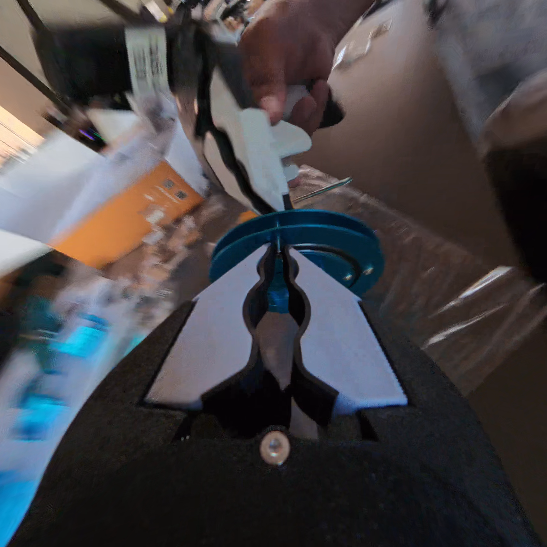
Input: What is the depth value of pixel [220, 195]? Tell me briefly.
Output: The z-distance from the camera to pixel [220, 195] is 17.2 inches.
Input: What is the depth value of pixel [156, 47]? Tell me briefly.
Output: The z-distance from the camera to pixel [156, 47] is 7.6 inches.
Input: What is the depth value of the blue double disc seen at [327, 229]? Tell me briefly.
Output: The z-distance from the camera to the blue double disc seen at [327, 229] is 5.6 inches.
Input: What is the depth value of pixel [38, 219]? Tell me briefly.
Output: The z-distance from the camera to pixel [38, 219] is 23.1 inches.
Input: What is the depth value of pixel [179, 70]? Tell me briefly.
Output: The z-distance from the camera to pixel [179, 70] is 8.0 inches.
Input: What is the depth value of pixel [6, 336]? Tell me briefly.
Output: The z-distance from the camera to pixel [6, 336] is 45.8 inches.
